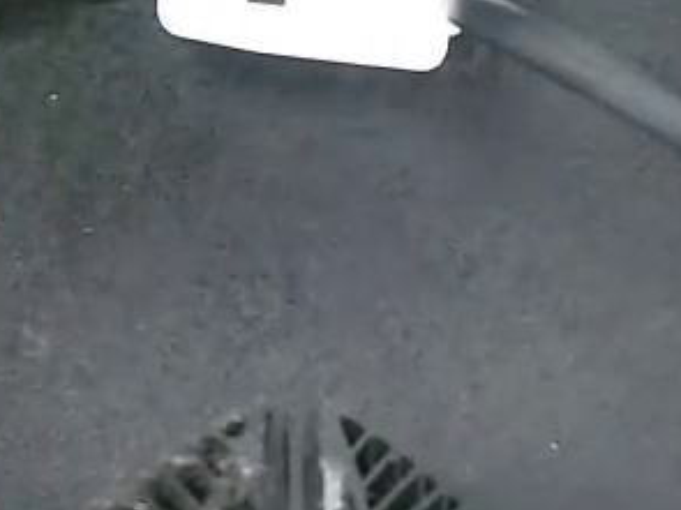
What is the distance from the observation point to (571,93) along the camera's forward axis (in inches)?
7.59

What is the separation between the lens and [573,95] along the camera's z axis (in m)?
0.193

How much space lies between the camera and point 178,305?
211mm

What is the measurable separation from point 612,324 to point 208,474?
0.116 m

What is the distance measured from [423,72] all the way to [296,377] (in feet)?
0.221

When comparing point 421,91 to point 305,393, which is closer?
point 421,91

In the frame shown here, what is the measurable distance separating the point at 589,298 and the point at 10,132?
116 millimetres

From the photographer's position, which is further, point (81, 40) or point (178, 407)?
point (178, 407)

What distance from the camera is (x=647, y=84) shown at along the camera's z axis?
7.53 inches

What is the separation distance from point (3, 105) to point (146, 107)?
27 mm

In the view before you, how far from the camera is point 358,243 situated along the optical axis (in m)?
0.205

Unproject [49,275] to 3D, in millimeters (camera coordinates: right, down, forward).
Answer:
(-58, 4, 210)

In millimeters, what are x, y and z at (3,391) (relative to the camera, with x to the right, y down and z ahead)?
(-70, 29, 220)

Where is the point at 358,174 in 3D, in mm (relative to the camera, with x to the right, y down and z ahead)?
(4, -15, 200)

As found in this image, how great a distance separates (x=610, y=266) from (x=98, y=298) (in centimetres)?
10.2

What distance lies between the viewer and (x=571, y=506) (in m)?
0.224

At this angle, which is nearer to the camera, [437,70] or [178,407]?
[437,70]

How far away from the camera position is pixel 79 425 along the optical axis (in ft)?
0.728

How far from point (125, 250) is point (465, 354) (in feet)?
0.233

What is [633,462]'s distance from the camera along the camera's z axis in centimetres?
21.9

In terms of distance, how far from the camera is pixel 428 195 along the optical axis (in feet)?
0.660
